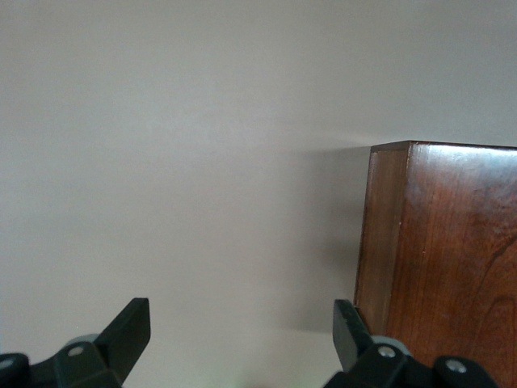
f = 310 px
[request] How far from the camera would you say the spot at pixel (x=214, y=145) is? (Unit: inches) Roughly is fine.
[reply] It's about 26 in away.
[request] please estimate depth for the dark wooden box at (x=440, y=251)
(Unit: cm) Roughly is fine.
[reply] Close to 43 cm.
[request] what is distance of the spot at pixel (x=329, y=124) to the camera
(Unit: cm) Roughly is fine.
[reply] It's roughly 63 cm from the lens.
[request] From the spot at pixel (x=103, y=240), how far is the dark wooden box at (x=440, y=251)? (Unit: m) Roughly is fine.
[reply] About 0.67 m apart.
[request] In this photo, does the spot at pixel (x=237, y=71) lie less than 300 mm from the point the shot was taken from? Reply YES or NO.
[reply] NO.
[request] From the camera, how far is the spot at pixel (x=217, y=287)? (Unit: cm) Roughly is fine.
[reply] Roughly 69 cm.
